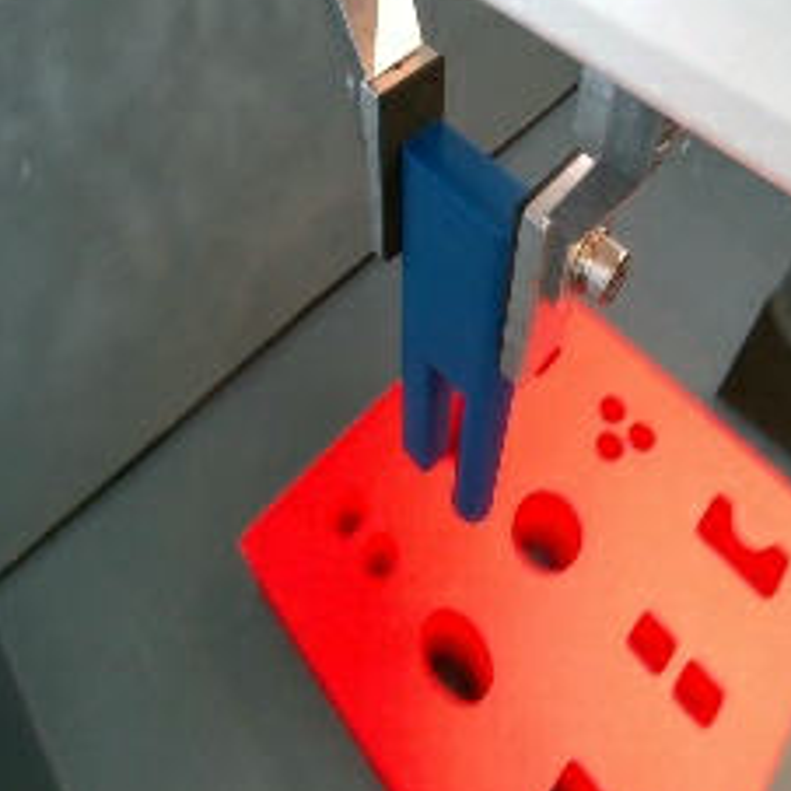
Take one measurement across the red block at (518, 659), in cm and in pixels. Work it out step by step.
Physical size ≈ 23.2 cm
Edge pixels: (390, 788), (737, 442)
Size in pixels = √((737 − 390)² + (788 − 442)²) = 490 px
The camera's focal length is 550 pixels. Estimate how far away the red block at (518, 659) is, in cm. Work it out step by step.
Distance from the camera = focal length × physical size ÷ size in pixels = 550 × 23.2 ÷ 490 = 26.0 cm
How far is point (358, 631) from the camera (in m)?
0.259
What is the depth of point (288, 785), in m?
0.272
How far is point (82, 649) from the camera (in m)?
0.301
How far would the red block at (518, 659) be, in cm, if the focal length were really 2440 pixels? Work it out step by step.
Distance from the camera = focal length × physical size ÷ size in pixels = 2440 × 23.2 ÷ 490 = 115.5 cm
